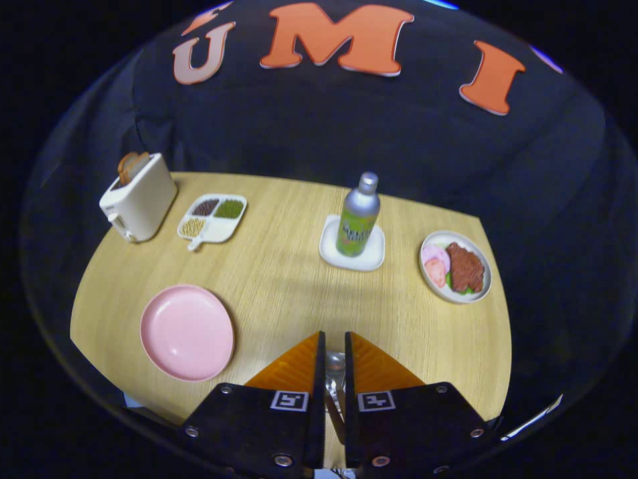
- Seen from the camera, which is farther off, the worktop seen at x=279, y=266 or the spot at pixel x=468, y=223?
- The spot at pixel x=468, y=223 is the farther one.
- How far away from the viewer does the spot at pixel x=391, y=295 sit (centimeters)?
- It's 38.0 cm away.
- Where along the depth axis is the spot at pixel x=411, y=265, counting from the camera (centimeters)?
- Maybe 42.2 cm.
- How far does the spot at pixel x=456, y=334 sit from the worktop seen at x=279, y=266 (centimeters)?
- About 38.4 cm.
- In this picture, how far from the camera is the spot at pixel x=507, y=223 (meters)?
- 0.550 m from the camera.
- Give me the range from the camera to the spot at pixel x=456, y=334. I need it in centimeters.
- Close to 31.8 cm.
